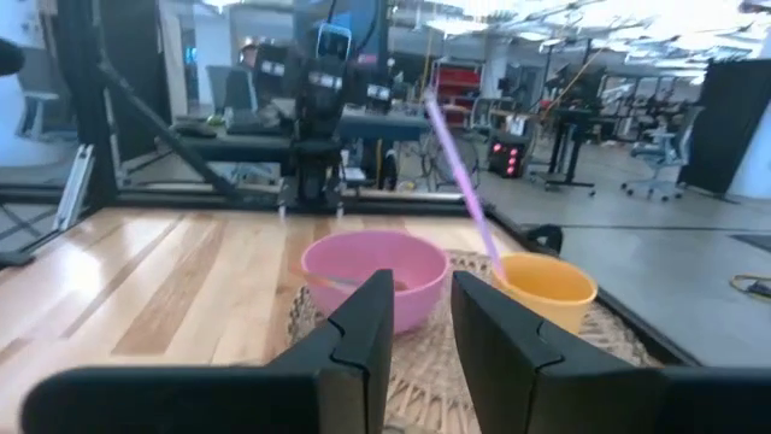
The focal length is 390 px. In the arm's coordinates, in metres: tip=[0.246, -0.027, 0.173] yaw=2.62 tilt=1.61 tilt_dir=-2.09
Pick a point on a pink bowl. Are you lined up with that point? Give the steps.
Pink bowl: pixel (346, 254)
Going straight down, the gripper lands: below the image
Error right in the image ≈ -0.043 m
Error up in the image ≈ 0.324 m
Image right, in the arm's axes = (cos(yaw), sin(yaw)) = (cos(2.62), sin(2.62)) = (-0.867, 0.498)
Image up, in the arm's axes = (-sin(yaw), cos(yaw)) = (-0.498, -0.867)
Move = error right × image right + error up × image up = -0.043 × (-0.867, 0.498) + 0.324 × (-0.498, -0.867) = (-0.124, -0.302) m
New position = tip + move = (0.246, -0.027) + (-0.124, -0.302) = (0.122, -0.329) m
Length of the move = √((-0.124)² + (-0.302)²) = 0.326 m
Lined up (within 0.02 m)? 0.326 ≥ 0.02, so no
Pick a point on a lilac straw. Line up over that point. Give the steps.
Lilac straw: pixel (490, 247)
Going straight down, the gripper lands: below the image
Error right in the image ≈ 0.078 m
Error up in the image ≈ 0.188 m
Image right, in the arm's axes = (cos(yaw), sin(yaw)) = (cos(2.62), sin(2.62)) = (-0.867, 0.498)
Image up, in the arm's axes = (-sin(yaw), cos(yaw)) = (-0.498, -0.867)
Move = error right × image right + error up × image up = 0.078 × (-0.867, 0.498) + 0.188 × (-0.498, -0.867) = (-0.161, -0.124) m
New position = tip + move = (0.246, -0.027) + (-0.161, -0.124) = (0.085, -0.151) m
Length of the move = √((-0.161)² + (-0.124)²) = 0.203 m
Lined up already (within 0.02 m)? 0.203 ≥ 0.02, so no
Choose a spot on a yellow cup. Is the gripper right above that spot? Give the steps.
Yellow cup: pixel (552, 288)
Going straight down, the gripper lands: below the image
Error right in the image ≈ 0.146 m
Error up in the image ≈ 0.208 m
Image right, in the arm's axes = (cos(yaw), sin(yaw)) = (cos(2.62), sin(2.62)) = (-0.867, 0.498)
Image up, in the arm's axes = (-sin(yaw), cos(yaw)) = (-0.498, -0.867)
Move = error right × image right + error up × image up = 0.146 × (-0.867, 0.498) + 0.208 × (-0.498, -0.867) = (-0.230, -0.108) m
New position = tip + move = (0.246, -0.027) + (-0.230, -0.108) = (0.016, -0.135) m
Length of the move = √((-0.230)² + (-0.108)²) = 0.254 m
Lined up (within 0.02 m)? 0.254 ≥ 0.02, so no
